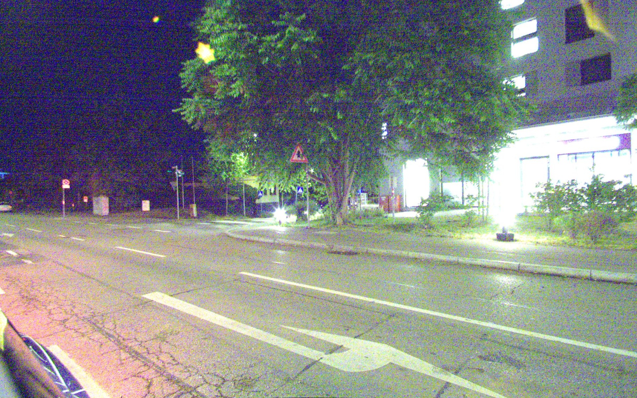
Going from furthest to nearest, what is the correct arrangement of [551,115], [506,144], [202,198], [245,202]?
1. [202,198]
2. [245,202]
3. [551,115]
4. [506,144]

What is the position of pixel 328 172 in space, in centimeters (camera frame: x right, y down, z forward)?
(60, -95, 1304)

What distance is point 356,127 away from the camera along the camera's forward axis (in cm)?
1033

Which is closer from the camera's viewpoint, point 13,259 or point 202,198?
point 13,259

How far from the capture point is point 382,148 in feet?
35.3

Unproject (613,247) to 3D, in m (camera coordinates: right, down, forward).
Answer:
(6.61, 1.07, 7.30)

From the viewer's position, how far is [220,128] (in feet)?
37.5

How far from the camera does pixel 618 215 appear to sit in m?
7.62

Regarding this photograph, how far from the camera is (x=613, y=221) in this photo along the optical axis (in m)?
7.58

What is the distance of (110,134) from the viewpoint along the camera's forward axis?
94.6 ft

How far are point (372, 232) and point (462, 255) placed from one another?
3913 mm

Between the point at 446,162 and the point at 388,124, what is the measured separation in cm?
264

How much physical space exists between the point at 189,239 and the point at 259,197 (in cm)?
2659

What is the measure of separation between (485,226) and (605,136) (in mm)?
10096

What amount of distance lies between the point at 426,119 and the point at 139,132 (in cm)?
2779

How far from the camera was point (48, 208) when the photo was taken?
4374cm

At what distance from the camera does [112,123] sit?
1144 inches

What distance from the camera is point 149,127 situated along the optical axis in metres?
30.0

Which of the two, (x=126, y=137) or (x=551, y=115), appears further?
(x=126, y=137)

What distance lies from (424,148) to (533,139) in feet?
35.8

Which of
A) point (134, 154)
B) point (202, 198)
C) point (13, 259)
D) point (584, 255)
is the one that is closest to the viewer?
point (584, 255)

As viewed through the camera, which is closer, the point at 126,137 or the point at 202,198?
the point at 126,137

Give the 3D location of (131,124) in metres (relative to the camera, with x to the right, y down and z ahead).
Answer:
(-18.69, -7.37, 34.08)
